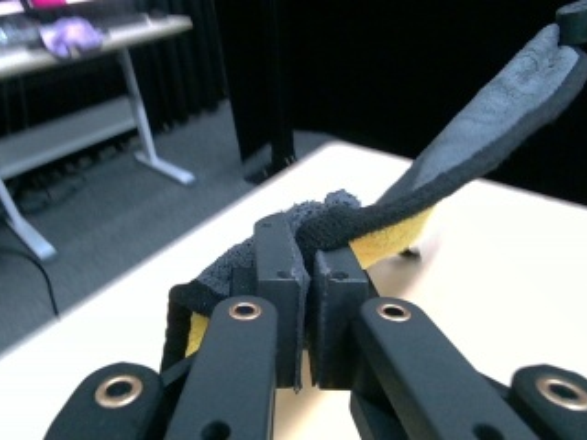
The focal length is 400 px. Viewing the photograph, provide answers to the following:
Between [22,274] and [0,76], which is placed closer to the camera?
[0,76]

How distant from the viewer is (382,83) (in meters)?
1.30

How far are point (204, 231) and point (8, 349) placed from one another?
46.40 inches

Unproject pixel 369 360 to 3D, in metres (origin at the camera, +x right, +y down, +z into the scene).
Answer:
(0.013, 0.024, 0.068)

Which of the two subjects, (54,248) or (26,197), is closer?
(54,248)

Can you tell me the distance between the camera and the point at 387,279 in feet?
1.53

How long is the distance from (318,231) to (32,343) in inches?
17.43

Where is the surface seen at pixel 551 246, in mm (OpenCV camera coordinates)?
(309, 32, 506)

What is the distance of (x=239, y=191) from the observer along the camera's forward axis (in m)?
1.98

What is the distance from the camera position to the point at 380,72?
4.240ft

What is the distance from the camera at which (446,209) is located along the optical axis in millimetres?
574

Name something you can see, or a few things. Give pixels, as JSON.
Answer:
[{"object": "cloth", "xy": [465, 138]}]

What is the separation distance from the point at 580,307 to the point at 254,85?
1.50 meters

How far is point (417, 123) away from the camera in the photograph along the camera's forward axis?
1258 millimetres

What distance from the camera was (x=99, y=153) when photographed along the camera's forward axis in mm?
2369

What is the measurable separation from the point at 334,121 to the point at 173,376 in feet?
5.11

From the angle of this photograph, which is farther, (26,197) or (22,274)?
(26,197)

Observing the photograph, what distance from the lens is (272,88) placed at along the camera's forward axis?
1.65 metres
